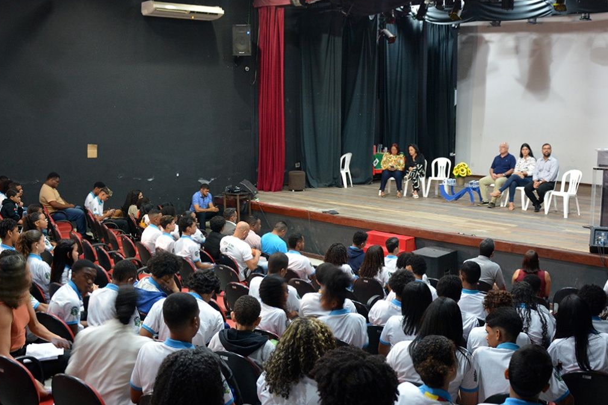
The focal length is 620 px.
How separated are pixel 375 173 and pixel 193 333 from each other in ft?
38.0

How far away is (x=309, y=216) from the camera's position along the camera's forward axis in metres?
9.81

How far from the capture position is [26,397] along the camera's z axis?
2902 millimetres

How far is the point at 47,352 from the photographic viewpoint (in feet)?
11.5

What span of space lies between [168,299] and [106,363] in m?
0.47

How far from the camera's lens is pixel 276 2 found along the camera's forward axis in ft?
37.8

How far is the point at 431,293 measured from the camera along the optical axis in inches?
146

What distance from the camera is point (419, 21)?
13812 millimetres

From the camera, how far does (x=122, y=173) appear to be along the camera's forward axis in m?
10.8

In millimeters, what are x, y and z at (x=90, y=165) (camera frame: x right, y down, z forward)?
(-3611, -631, 10474)

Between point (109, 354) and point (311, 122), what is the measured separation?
9.92m

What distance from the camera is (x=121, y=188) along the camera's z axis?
35.4 ft

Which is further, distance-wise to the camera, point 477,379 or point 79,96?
point 79,96

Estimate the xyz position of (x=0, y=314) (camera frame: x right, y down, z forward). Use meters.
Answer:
(-1.65, 0.61, 3.35)

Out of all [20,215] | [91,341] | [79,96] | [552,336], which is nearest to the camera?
[91,341]

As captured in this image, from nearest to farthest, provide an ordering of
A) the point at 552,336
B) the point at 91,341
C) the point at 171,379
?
the point at 171,379 → the point at 91,341 → the point at 552,336

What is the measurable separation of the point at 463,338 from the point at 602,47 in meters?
11.1

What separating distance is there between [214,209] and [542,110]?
7702mm

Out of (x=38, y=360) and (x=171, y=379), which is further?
(x=38, y=360)

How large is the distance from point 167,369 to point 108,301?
1793 millimetres

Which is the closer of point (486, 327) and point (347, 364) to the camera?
point (347, 364)

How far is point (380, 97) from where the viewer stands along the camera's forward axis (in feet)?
47.9

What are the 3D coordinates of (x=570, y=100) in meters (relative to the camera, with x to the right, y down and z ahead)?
(5.59, -2.13, 13.10)
